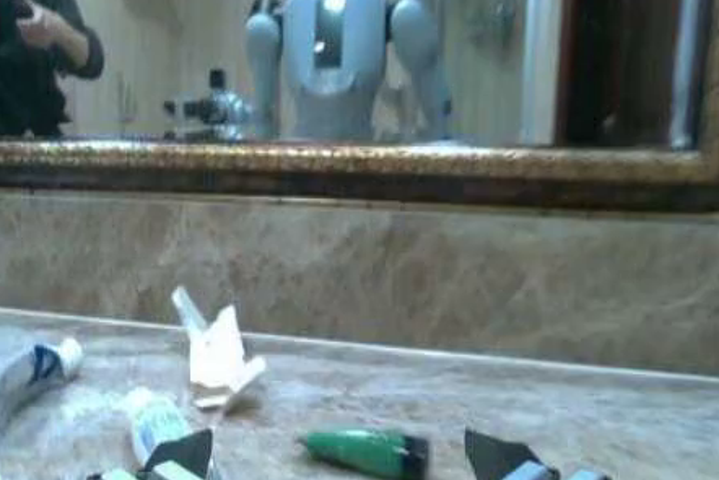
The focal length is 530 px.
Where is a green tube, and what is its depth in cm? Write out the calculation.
Position in the image: (365, 446)
Edge pixels: (306, 434), (429, 464)
Apparent size = √((429 - 306)² + (464 - 434)²) = 127 px
True size ≈ 9.4 cm
Depth = focal length × true size / apparent size = 530 × 9.4 / 127 = 39.2 cm
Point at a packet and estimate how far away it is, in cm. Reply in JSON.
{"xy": [215, 355], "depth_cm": 54.0}
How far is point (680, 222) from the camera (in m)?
0.542
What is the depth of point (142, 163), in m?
0.657
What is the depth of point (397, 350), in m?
0.621
